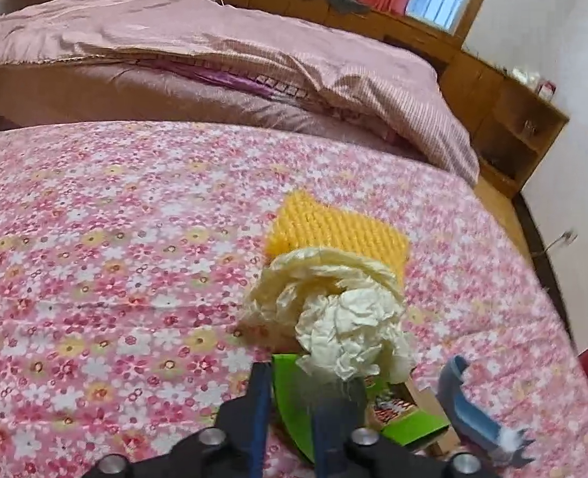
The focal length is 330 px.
The spot at pixel (49, 129) is how far from the camera?
0.229 metres

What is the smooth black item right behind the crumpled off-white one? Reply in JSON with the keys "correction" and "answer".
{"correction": "The item right behind the crumpled off-white one is yellow and textured, not smooth and black.", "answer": "It looks like a yellow cloth or sponge."}

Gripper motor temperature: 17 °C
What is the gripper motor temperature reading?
17 °C

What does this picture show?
A dark gripper is near a crumpled off-white item, a yellow textured cloth or sponge, a green item and a blue-grey object on a pink flowered cover, with bedding and wooden furniture behind.

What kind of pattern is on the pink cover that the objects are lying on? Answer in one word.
Floral

Depth ordering question: the flowered bedspread at (55, 255) in front of the point at (291, 407) relative to the camera?
no

Which has the larger depth value, the spot at pixel (570, 196) or the spot at pixel (354, 282)?
the spot at pixel (570, 196)

